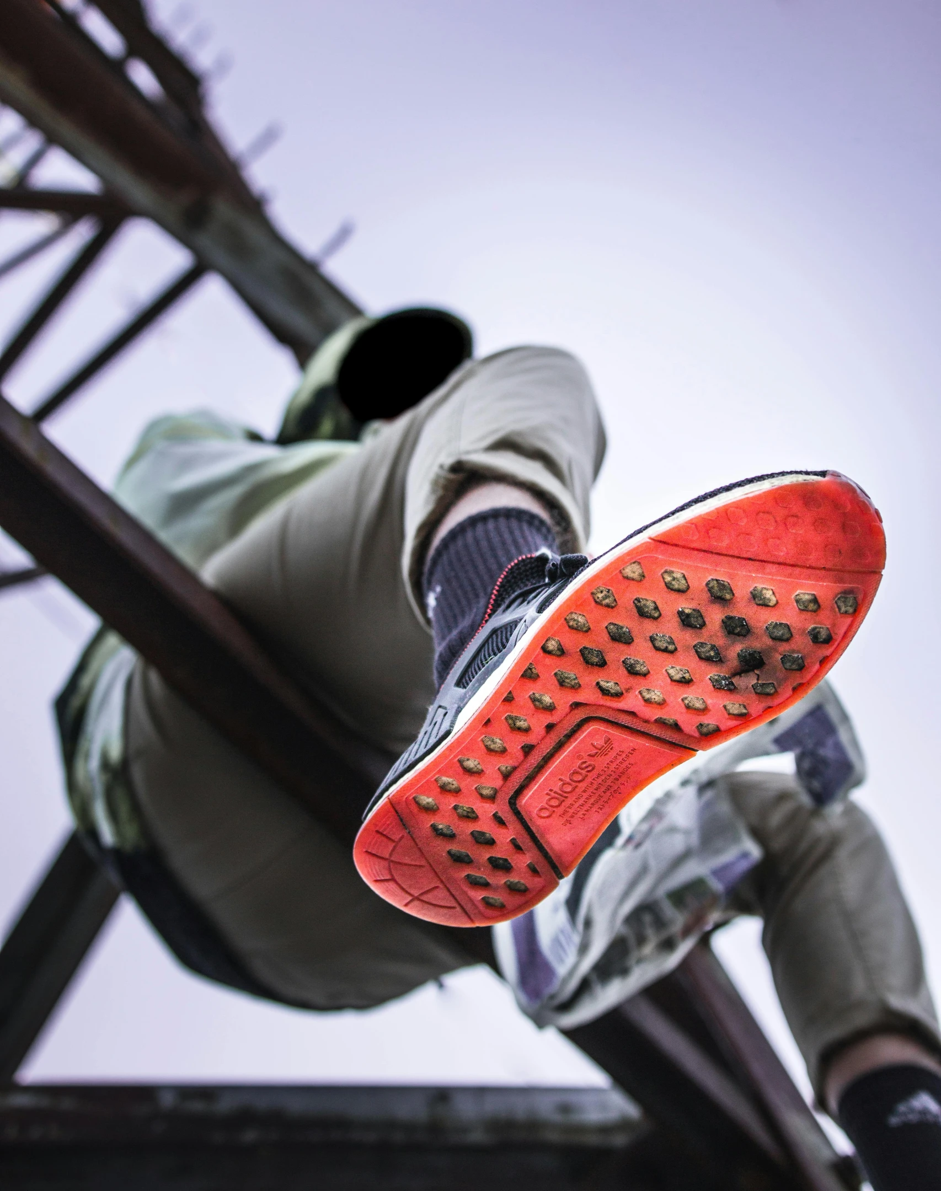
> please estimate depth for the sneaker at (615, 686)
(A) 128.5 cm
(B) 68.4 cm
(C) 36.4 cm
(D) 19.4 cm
(B) 68.4 cm
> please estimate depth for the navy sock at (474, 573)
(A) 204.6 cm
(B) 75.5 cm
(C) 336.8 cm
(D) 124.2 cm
(B) 75.5 cm
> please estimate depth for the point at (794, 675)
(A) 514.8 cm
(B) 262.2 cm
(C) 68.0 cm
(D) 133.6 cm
(C) 68.0 cm
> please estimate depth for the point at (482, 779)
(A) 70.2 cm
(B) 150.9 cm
(A) 70.2 cm
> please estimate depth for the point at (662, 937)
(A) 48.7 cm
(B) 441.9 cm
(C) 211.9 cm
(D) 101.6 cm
(D) 101.6 cm
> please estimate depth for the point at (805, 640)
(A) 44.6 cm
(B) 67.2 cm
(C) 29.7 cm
(B) 67.2 cm
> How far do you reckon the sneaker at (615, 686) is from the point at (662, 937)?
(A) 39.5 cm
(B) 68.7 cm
(A) 39.5 cm
